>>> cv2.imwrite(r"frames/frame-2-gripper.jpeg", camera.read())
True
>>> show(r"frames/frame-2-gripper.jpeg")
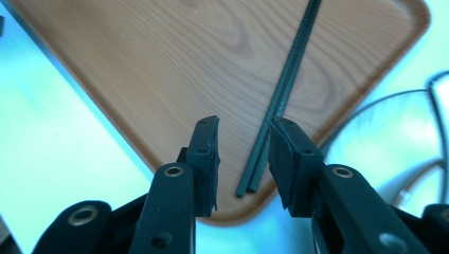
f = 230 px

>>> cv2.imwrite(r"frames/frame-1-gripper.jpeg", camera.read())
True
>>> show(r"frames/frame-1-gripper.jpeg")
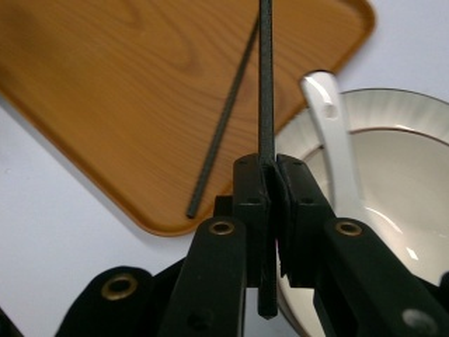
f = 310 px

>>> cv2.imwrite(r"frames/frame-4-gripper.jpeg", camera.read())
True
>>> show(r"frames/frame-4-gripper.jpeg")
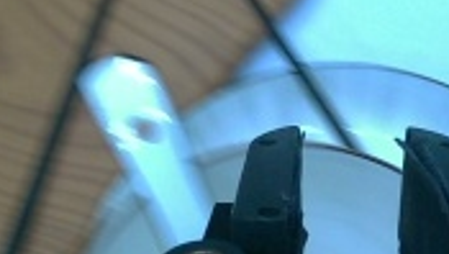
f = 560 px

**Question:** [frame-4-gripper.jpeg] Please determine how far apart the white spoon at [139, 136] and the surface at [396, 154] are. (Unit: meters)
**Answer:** 0.112 metres.

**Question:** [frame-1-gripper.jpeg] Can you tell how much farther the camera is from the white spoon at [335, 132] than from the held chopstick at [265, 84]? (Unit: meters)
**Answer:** 0.035 metres.

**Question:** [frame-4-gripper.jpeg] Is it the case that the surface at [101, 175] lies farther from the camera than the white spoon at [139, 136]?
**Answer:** Yes.

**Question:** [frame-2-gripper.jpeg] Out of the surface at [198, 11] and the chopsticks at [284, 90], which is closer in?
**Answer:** The chopsticks at [284, 90].

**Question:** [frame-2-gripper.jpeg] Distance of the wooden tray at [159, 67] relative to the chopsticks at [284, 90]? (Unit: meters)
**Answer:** 0.104 metres.

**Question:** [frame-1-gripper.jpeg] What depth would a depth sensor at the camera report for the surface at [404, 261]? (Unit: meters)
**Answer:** 0.178 metres.

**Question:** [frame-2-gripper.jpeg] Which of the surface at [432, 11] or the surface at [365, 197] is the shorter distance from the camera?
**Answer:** The surface at [365, 197].

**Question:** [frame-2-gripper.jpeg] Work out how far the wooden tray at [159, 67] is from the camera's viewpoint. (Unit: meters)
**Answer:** 0.191 metres.

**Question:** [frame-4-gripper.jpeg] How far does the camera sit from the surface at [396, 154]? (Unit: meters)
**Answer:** 0.215 metres.

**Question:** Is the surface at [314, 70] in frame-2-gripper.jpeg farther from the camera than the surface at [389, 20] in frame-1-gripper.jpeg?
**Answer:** No.

